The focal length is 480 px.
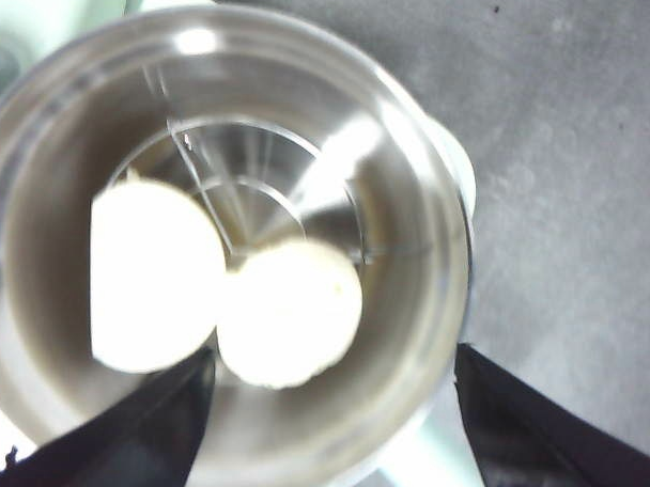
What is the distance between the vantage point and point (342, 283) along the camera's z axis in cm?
16.8

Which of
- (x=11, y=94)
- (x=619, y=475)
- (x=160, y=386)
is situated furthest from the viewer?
(x=11, y=94)

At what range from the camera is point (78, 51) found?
13.8cm

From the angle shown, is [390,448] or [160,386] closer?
[160,386]

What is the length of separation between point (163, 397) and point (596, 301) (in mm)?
286

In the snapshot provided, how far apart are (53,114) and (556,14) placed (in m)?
0.267

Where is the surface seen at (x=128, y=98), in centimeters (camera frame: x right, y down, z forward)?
(-6.4, -4.7, 15.9)

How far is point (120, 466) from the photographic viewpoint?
0.079 m

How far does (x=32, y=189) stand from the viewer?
0.154 meters

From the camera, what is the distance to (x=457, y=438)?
0.996 feet

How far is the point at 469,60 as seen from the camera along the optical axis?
277 mm

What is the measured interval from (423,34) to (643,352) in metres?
0.241

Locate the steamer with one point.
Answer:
(413, 151)

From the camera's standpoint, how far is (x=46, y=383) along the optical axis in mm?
153

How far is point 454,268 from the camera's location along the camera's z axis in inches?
5.95

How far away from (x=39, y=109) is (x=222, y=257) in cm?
7.0

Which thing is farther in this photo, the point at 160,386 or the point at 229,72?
the point at 229,72

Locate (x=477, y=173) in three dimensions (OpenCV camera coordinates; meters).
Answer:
(0.090, -0.042, 0.285)
